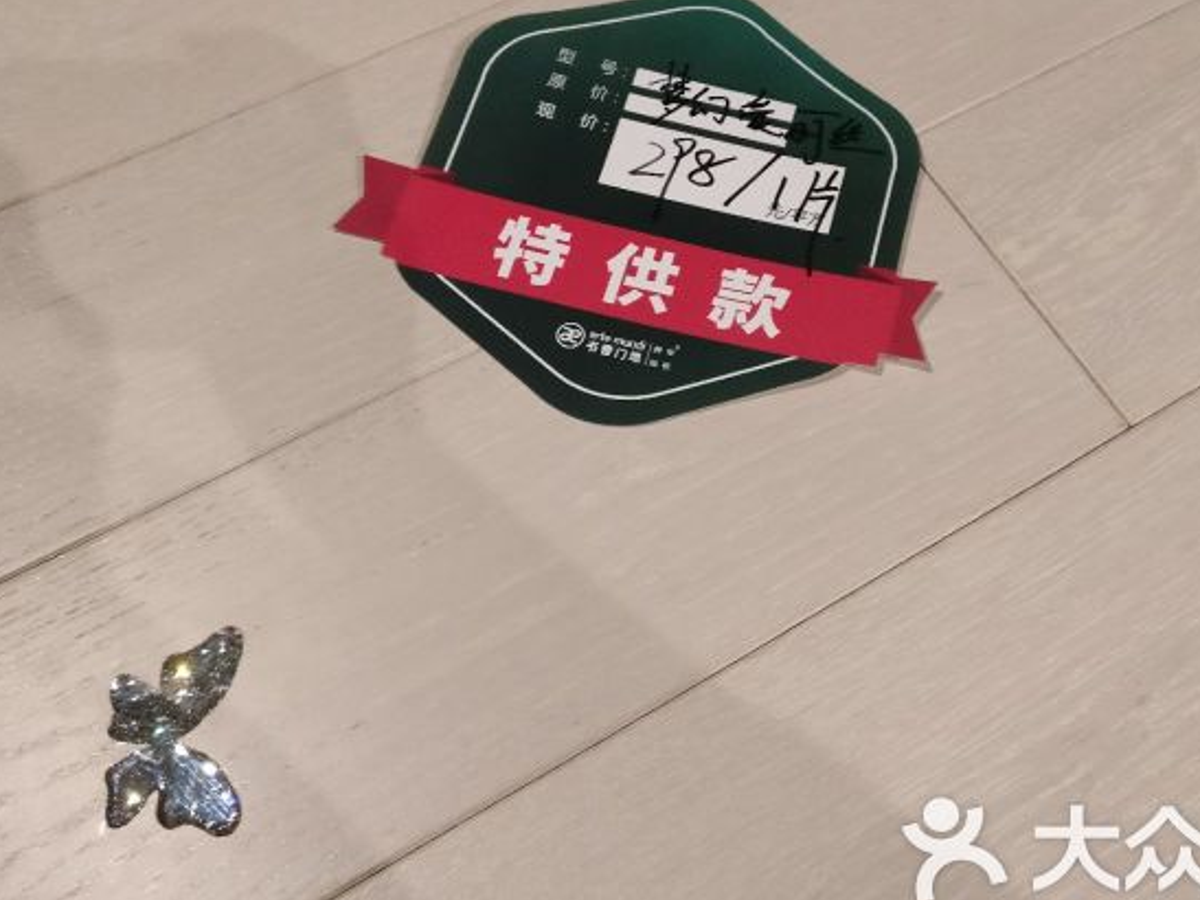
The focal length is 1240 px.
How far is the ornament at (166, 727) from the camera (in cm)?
48.8
